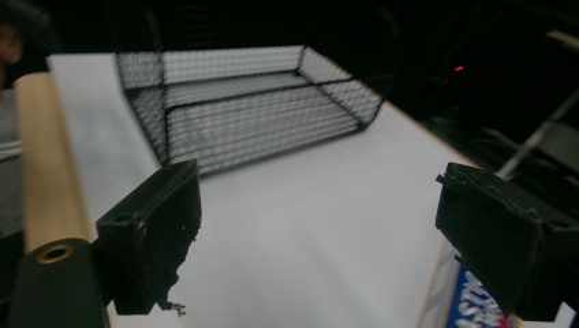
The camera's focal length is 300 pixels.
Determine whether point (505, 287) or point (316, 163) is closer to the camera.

point (505, 287)

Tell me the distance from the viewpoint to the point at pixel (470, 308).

22.4cm

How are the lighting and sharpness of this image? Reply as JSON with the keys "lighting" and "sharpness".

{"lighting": "dim", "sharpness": "blurry"}

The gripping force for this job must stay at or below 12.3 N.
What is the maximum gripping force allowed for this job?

The maximum gripping force allowed is 12.3 N.

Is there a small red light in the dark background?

Yes, a small red light shows in the dark area at the upper right.

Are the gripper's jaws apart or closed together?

Apart

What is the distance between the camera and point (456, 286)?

23.7cm

